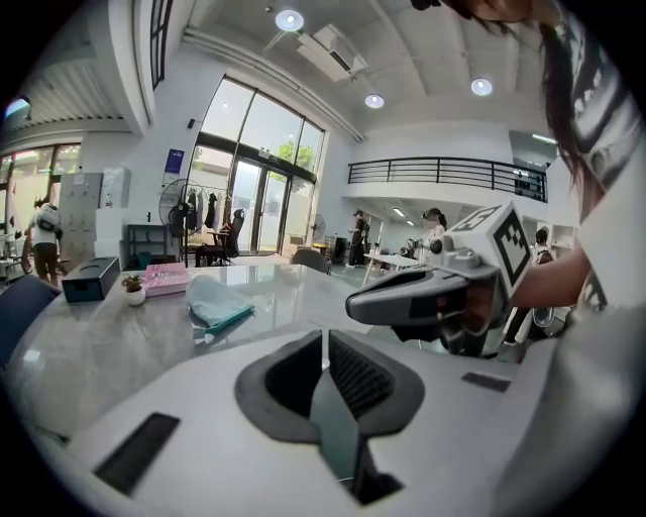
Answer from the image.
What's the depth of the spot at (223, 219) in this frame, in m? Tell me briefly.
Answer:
Roughly 2.88 m from the viewpoint.
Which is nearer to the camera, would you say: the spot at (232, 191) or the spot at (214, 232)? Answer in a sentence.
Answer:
The spot at (214, 232) is in front.
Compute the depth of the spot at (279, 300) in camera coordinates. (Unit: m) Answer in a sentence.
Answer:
Its depth is about 0.49 m.
